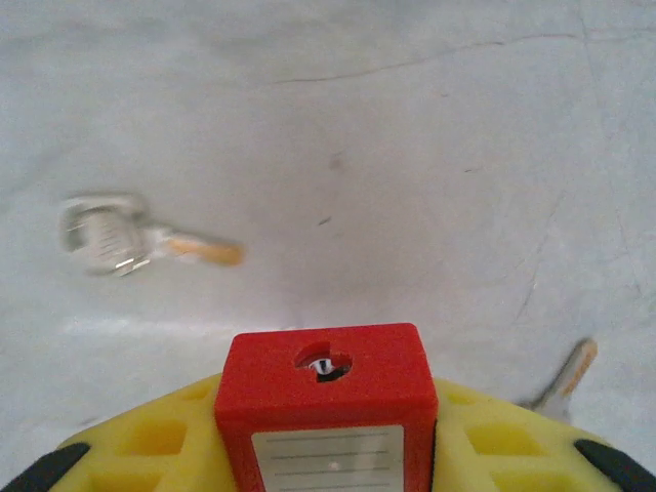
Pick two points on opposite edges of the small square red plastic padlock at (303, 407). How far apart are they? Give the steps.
Actual span ≈ 3.8 cm
Edge pixels: (214, 407), (437, 407)
Span in the image = 437 - 214 = 223 px
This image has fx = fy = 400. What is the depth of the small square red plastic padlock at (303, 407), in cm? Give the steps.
Depth = focal length × actual span / span in the image = 400 × 3.8 / 223 = 6.8 cm
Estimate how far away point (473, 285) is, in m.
0.13
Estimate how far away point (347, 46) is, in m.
0.10
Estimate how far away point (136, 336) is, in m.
0.14
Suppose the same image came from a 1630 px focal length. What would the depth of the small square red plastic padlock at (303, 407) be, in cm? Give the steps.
Depth = focal length × actual span / span in the image = 1630 × 3.8 / 223 = 27.8 cm
